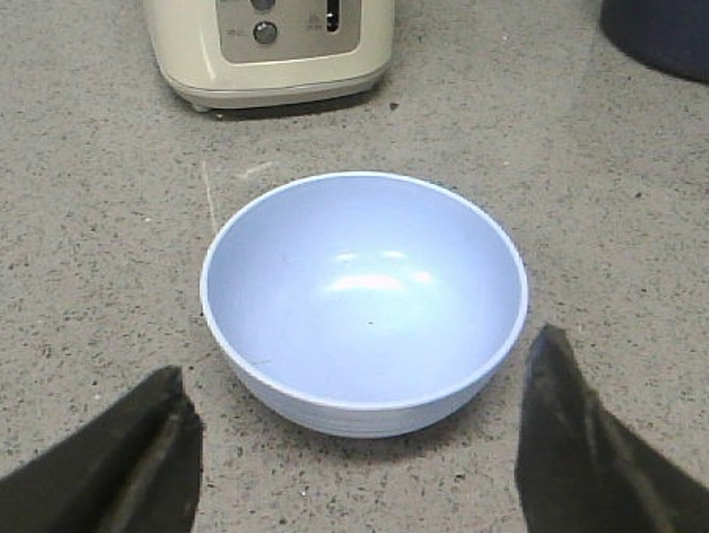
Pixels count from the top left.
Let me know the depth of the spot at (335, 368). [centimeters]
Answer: 34.4 cm.
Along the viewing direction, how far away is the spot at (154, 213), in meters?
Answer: 0.425 m.
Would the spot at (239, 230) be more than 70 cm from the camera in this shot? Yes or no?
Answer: No.
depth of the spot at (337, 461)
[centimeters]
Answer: 31.8 cm.
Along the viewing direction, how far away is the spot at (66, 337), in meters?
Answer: 0.361 m.
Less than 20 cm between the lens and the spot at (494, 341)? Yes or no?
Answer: No.
